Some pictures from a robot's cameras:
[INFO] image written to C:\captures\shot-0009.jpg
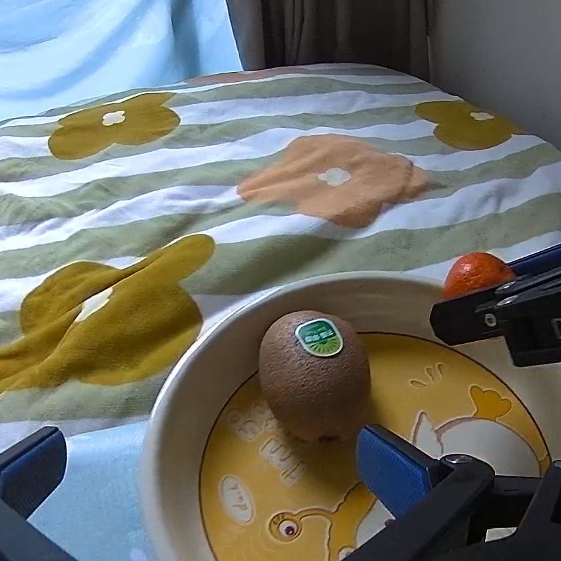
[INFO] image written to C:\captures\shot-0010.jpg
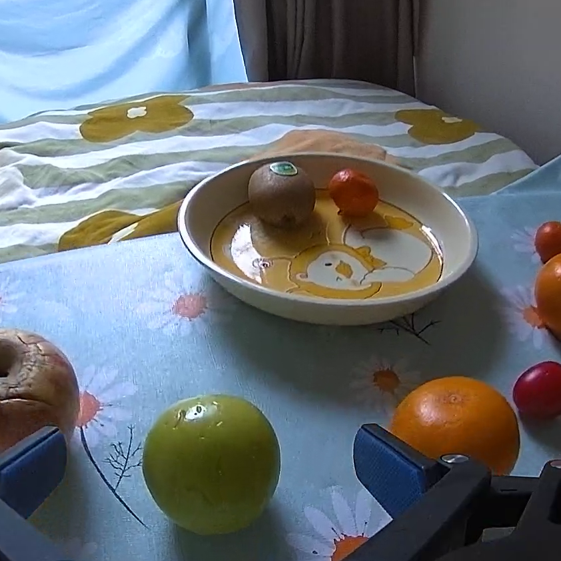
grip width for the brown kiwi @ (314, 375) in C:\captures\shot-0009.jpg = 4.9cm
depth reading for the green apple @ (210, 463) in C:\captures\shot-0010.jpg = 17.1cm
